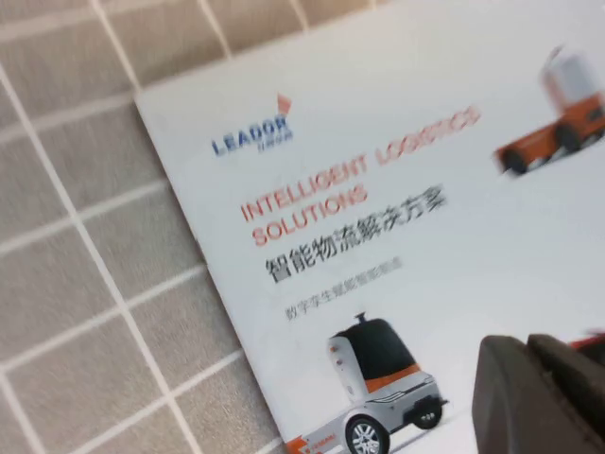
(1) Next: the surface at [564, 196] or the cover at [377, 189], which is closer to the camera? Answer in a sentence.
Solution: Looking at the surface at [564, 196] and the cover at [377, 189], the camera sits closer to the cover at [377, 189].
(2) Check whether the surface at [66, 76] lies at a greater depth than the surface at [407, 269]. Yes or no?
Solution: no
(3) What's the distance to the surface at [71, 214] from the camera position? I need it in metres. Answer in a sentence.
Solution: The camera is separated from the surface at [71, 214] by 0.257 m.
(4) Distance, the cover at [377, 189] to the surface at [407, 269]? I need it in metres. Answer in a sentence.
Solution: The vector from the cover at [377, 189] to the surface at [407, 269] has a length of 0.049 m.
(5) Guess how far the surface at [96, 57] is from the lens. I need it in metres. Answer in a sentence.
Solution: The range from the camera to the surface at [96, 57] is 0.282 m.
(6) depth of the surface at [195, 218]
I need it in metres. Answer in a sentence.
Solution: The surface at [195, 218] sits 0.275 m from the camera.
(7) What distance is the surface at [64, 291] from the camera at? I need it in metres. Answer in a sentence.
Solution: Measured from the camera, the surface at [64, 291] is 0.248 m away.
